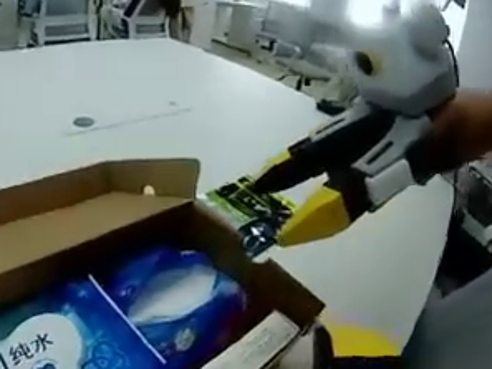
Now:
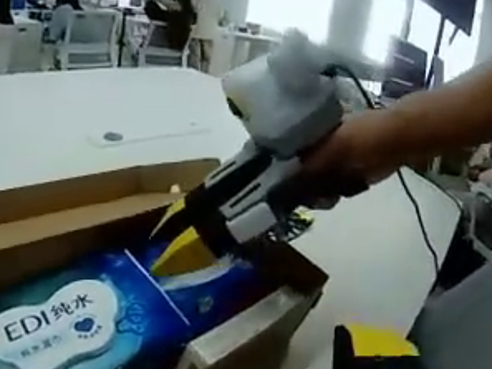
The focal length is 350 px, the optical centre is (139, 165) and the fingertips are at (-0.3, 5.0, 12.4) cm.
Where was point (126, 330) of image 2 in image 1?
out of view
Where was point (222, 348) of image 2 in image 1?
out of view
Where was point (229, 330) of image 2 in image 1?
out of view
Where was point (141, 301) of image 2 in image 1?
[109, 340]
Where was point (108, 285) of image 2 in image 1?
[72, 319]
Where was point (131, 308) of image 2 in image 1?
[98, 349]
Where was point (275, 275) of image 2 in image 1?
[263, 302]
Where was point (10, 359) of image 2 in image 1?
out of view
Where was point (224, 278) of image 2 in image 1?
[205, 309]
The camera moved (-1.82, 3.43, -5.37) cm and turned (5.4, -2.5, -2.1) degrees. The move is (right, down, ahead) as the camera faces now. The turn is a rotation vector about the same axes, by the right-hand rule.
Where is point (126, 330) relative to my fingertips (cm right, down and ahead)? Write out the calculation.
Match in image 1: out of view, so can't triangulate
Depth ≈ 24.1 cm
Right of the camera ≈ -0.9 cm
Down from the camera ≈ 12.4 cm
Offset = (right, down, depth) − fingertips = (-0.9, 12.4, 24.1) − (-0.3, 5.0, 12.4) = (-0.6, 7.4, 11.7) cm
Between the fingers? no
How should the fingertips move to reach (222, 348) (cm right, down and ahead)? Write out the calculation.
Match in image 1: out of view, so can't triangulate
Depth ≈ 21.8 cm
Right of the camera ≈ 5.9 cm
Down from the camera ≈ 12.9 cm
Offset = (right, down, depth) − fingertips = (5.9, 12.9, 21.8) − (-0.3, 5.0, 12.4) = (6.2, 7.9, 9.4) cm
Between the fingers? no
